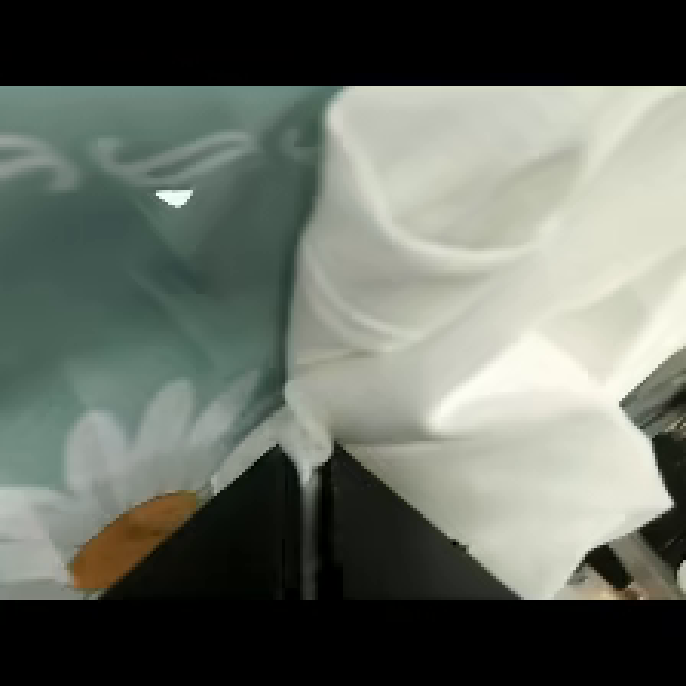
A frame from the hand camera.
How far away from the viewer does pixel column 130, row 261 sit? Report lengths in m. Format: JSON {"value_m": 0.139}
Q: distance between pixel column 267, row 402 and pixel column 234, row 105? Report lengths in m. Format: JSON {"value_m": 0.094}
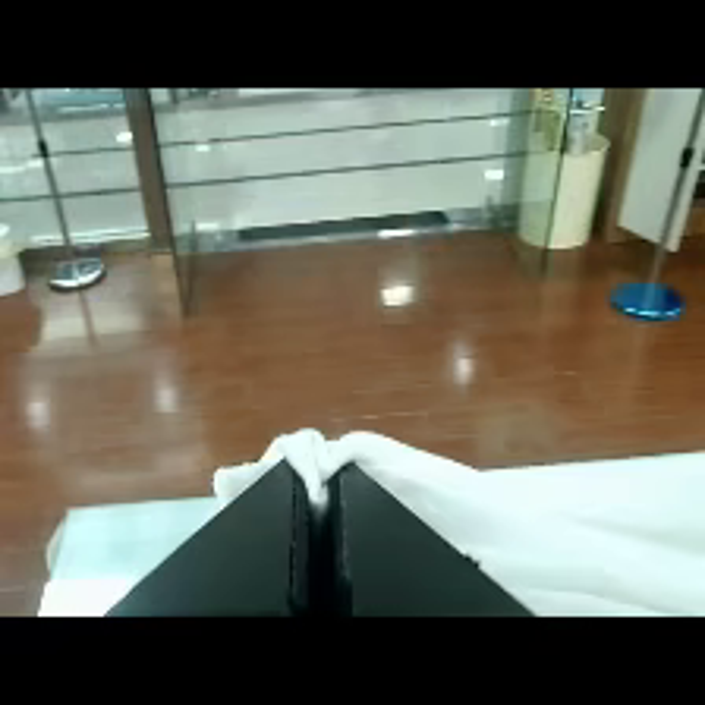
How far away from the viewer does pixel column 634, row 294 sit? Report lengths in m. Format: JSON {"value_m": 2.212}
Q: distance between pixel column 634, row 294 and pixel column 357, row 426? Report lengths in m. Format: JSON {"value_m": 1.014}
